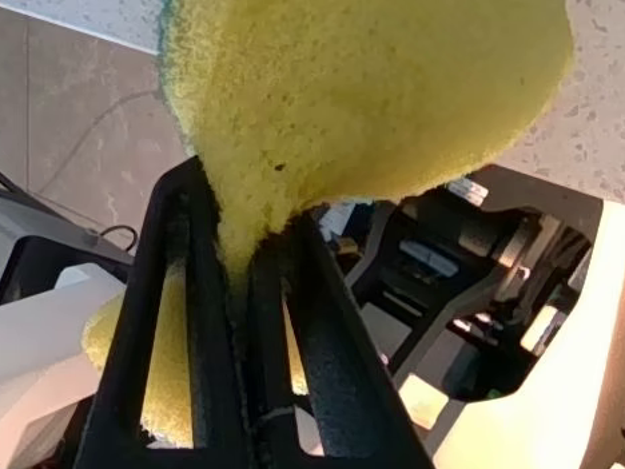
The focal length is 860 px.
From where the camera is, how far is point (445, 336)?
1244 mm

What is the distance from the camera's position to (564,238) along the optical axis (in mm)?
1126

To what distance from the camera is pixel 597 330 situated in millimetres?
1027

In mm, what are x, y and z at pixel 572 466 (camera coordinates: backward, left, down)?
(-1108, -302, 278)

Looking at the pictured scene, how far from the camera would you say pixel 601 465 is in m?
1.13

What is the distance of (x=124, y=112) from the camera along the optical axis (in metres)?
1.56

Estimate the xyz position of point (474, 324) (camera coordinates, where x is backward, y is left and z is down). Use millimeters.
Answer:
(-1224, -209, 121)

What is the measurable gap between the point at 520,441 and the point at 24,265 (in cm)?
79.8

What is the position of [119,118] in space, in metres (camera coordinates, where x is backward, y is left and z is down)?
(-1.572, 0.362, -0.217)

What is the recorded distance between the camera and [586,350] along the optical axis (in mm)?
1045

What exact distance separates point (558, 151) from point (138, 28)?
190mm

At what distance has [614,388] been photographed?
1060mm

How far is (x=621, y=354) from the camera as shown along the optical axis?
3.408ft

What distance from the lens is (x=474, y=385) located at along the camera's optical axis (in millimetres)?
1179

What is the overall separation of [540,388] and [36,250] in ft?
2.47
